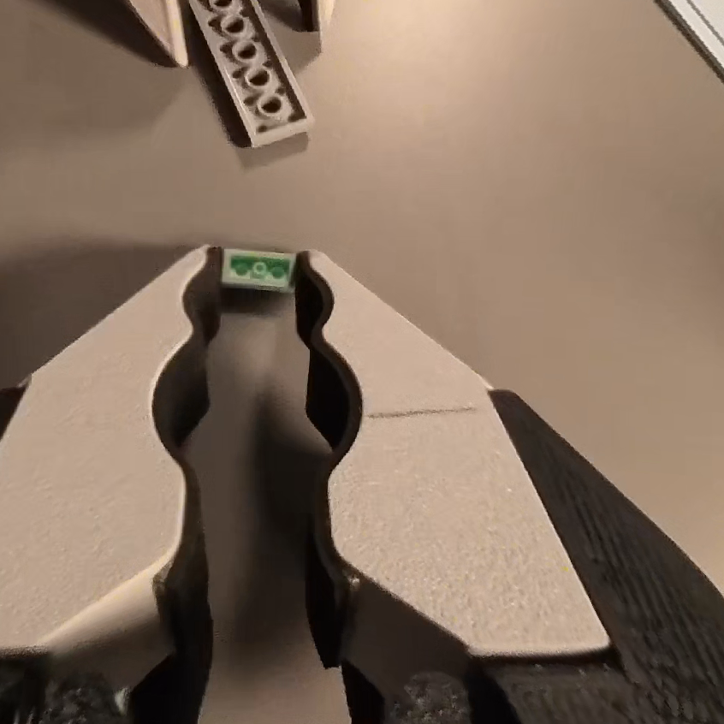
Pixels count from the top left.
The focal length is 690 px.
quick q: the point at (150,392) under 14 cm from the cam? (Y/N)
Y.
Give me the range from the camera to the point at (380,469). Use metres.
0.085 m.
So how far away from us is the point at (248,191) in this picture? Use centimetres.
15.6 cm.
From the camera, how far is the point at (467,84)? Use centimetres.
17.3 cm.
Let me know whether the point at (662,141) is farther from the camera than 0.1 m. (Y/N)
Y.
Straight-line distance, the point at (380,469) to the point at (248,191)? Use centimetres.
9.3 cm.
